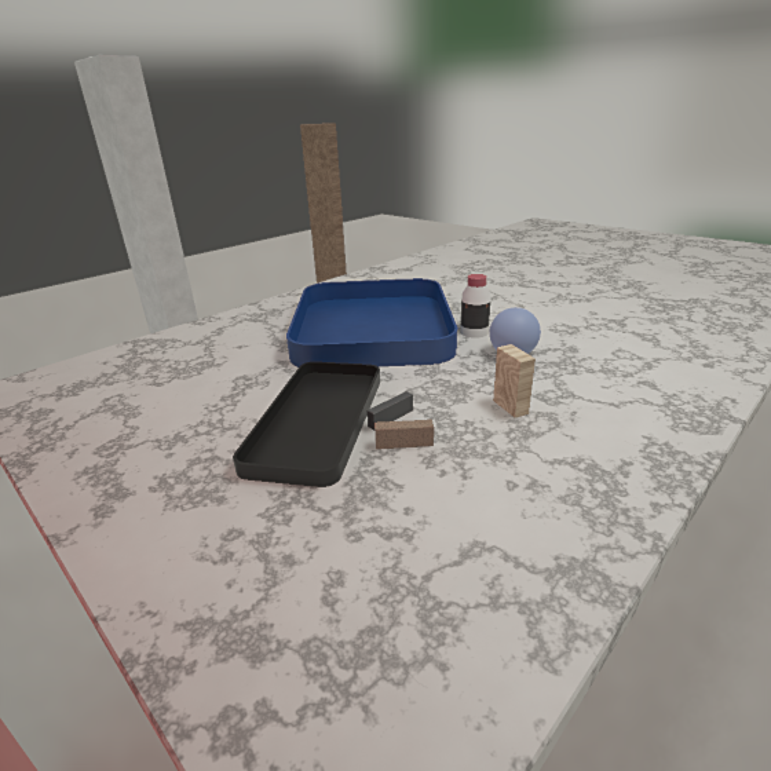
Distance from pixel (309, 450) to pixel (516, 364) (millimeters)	253
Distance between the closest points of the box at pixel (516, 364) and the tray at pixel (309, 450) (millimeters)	152
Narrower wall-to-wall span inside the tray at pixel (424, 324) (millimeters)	249
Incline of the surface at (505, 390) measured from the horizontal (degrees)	90
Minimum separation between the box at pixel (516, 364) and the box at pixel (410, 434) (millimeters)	108
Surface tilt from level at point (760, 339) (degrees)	0
